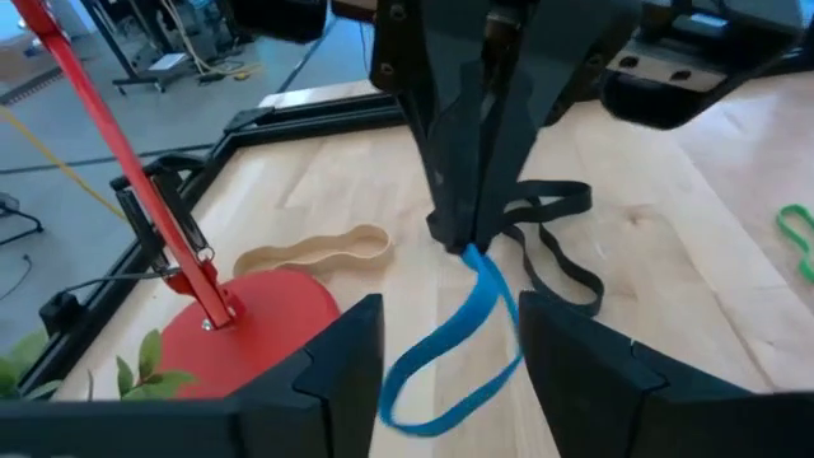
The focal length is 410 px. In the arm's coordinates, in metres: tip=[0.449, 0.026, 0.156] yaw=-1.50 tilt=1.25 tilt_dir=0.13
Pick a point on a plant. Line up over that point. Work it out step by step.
Plant: pixel (20, 356)
Spot straight below the gripper: below the image
Offset right in the image ≈ -0.201 m
Offset up in the image ≈ 0.038 m
Image right, in the arm's axes = (cos(yaw), sin(yaw)) = (cos(-1.50), sin(-1.50)) = (0.071, -0.997)
Image up, in the arm's axes = (-sin(yaw), cos(yaw)) = (0.997, 0.071)
Move = offset right · image right + offset up · image up = -0.201 · (0.071, -0.997) + 0.038 · (0.997, 0.071) = (0.024, 0.203) m
Target = tip + move = (0.449, 0.026) + (0.024, 0.203) = (0.473, 0.229) m
Distance to move = √(0.024² + 0.203²) = 0.204 m
Lined up to begin with (within 0.02 m)? 0.204 ≥ 0.02, so no
